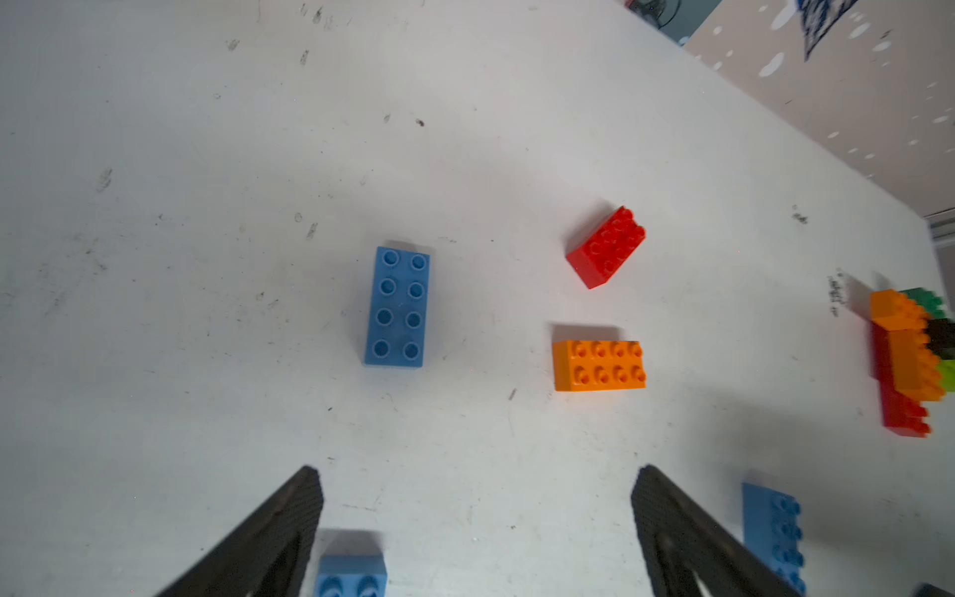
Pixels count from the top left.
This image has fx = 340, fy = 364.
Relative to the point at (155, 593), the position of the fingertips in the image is higher.
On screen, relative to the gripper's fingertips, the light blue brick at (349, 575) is lower.
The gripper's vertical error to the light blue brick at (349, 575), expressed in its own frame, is 8.9 cm down.
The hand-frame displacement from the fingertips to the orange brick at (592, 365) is 7.8 cm right, 5.5 cm down and 11.7 cm forward.
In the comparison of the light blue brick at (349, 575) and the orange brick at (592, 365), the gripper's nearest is the light blue brick.
